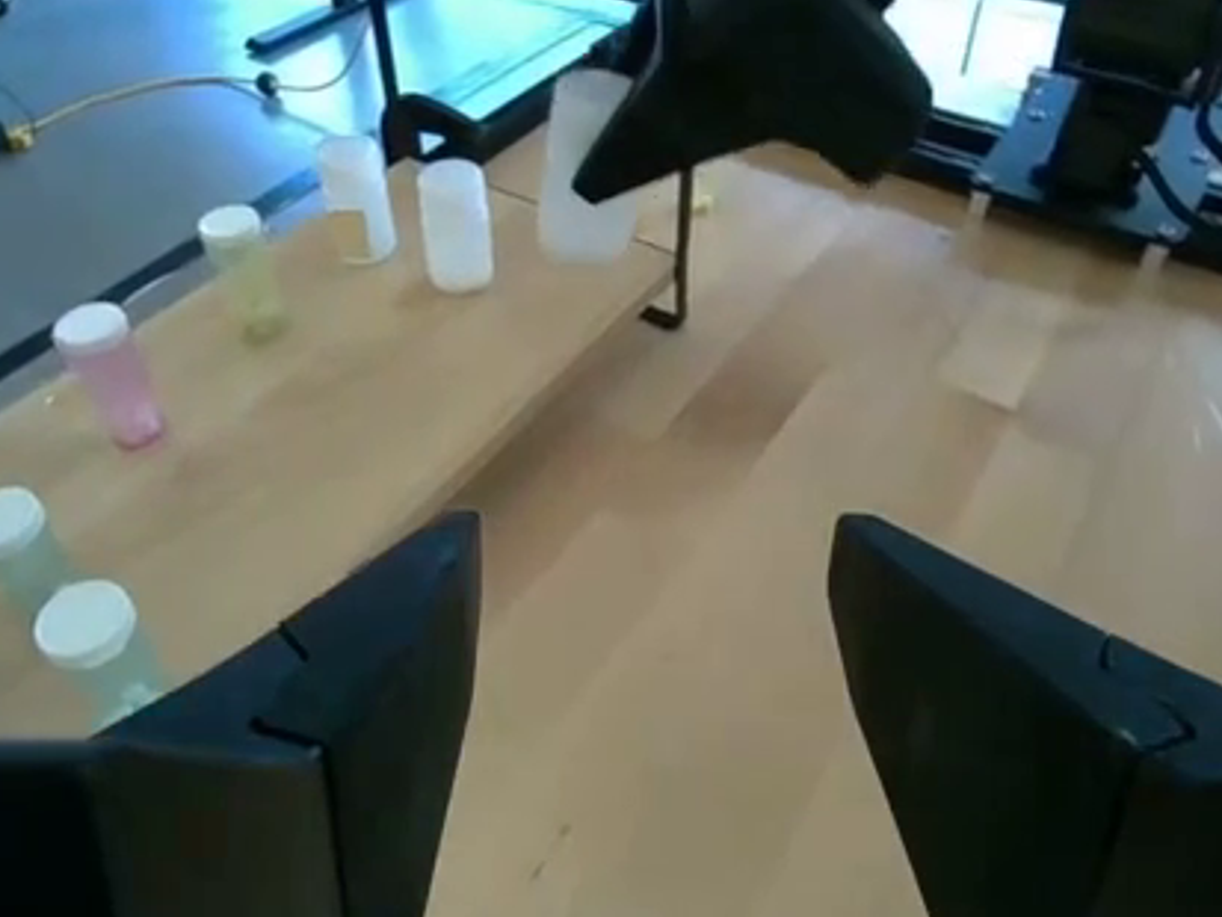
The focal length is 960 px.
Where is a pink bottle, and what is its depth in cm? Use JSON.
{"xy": [96, 341], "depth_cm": 37.7}
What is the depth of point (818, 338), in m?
0.534
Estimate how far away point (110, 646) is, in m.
0.276
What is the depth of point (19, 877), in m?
0.036
